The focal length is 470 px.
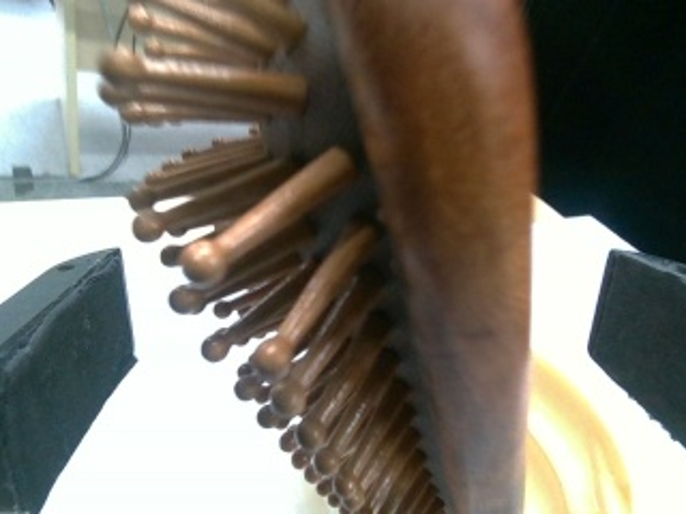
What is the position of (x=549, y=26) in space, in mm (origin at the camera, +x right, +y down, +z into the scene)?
(496, -556, 1152)

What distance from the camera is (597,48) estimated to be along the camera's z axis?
1.076 m

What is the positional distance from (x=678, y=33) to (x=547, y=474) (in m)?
1.108

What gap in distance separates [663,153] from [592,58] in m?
0.264

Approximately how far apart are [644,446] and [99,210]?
39.0 cm

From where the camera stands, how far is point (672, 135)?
3.264 ft

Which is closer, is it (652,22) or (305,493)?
(305,493)

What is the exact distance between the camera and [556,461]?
159 mm

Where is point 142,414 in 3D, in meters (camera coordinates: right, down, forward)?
(-0.093, 0.073, 0.208)

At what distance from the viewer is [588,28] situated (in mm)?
1082

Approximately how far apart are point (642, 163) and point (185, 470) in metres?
1.156

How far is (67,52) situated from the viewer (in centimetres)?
118.7

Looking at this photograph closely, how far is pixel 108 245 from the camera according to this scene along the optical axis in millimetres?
296

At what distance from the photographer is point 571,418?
0.517 feet

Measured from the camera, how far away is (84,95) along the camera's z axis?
4.377 feet

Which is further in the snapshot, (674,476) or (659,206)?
(659,206)

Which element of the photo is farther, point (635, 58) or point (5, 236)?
point (635, 58)

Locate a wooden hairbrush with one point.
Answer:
[436, 247]
